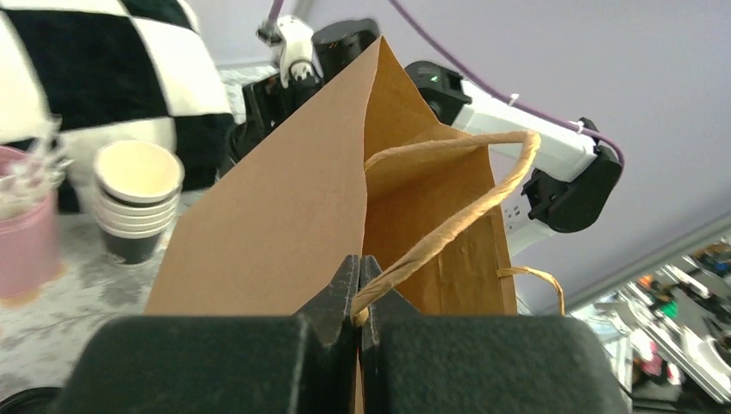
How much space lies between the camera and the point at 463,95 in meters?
0.40

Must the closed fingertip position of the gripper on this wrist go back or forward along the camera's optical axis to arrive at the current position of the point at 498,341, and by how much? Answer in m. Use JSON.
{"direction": "back", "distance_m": 0.117}

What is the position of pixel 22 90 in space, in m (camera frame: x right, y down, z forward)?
(-0.404, -0.142, 0.430)

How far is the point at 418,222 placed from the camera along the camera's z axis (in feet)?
0.92

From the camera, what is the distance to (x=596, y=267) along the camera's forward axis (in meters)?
0.83

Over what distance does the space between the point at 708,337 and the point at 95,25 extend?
174.4cm

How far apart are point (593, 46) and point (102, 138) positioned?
835 mm

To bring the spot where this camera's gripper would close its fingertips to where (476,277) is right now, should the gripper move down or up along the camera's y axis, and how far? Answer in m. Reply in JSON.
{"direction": "down", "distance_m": 0.024}

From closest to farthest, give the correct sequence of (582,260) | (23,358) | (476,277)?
1. (476,277)
2. (23,358)
3. (582,260)

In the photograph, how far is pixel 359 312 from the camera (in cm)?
8.8

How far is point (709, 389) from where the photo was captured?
1.13 meters

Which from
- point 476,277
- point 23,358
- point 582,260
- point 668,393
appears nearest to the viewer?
point 476,277

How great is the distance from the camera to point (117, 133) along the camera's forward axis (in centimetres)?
51.1

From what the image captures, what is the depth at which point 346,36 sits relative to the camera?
354mm

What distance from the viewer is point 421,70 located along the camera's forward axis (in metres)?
0.41

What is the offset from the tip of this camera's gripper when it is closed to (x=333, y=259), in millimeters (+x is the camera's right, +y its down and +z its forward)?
(-12, 1, 3)

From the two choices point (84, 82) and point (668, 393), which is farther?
point (668, 393)

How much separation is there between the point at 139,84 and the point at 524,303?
955 mm

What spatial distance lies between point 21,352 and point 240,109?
2.017ft

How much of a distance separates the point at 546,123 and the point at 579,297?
60.0cm

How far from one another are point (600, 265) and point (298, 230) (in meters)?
0.86

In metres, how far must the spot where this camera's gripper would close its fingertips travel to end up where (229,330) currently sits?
0.12

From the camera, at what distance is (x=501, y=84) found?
2.635 ft

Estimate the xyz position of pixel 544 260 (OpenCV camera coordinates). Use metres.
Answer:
(0.429, 0.121, 0.894)

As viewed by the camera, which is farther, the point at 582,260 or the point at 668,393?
the point at 668,393

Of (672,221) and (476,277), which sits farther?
(672,221)

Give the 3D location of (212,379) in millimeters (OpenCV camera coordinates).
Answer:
(-13, 14, 31)
